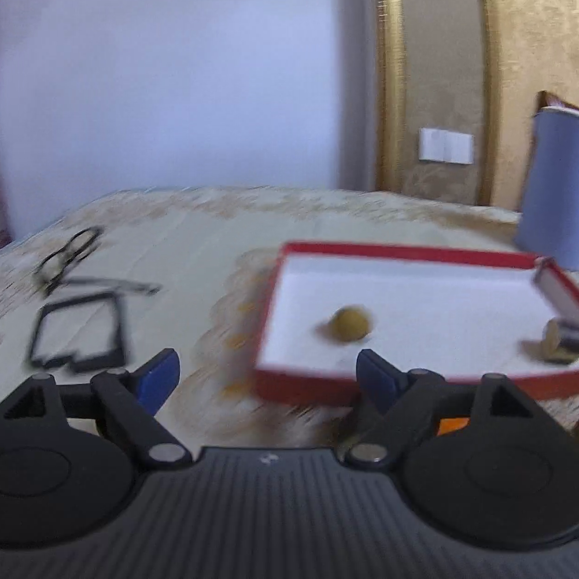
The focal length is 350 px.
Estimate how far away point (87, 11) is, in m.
0.703
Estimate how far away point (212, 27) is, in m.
0.765
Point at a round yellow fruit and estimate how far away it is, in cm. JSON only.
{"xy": [351, 323], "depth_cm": 24.3}
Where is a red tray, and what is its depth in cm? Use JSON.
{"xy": [317, 387], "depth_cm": 18.7}
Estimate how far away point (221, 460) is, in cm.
5.8
